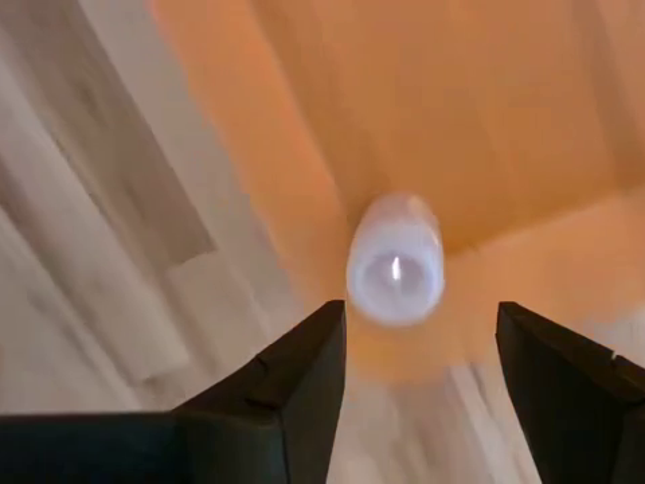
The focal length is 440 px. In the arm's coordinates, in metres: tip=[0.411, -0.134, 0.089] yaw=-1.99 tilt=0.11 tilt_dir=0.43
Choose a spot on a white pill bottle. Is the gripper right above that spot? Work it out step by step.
White pill bottle: pixel (395, 274)
Spot straight below the gripper: (428, 272)
Error right in the image ≈ -0.011 m
Error up in the image ≈ 0.000 m
Image right, in the arm's axes = (cos(yaw), sin(yaw)) = (cos(-1.99), sin(-1.99)) = (-0.407, -0.913)
Image up, in the arm's axes = (-sin(yaw), cos(yaw)) = (0.913, -0.407)
Move = error right · image right + error up · image up = -0.011 · (-0.407, -0.913) + 0.000 · (0.913, -0.407) = (0.004, 0.010) m
Target = tip + move = (0.411, -0.134) + (0.004, 0.010) = (0.415, -0.124) m
Distance to move = √(0.004² + 0.010²) = 0.011 m
Lined up (within 0.02 m)? 0.011 < 0.02, so yes
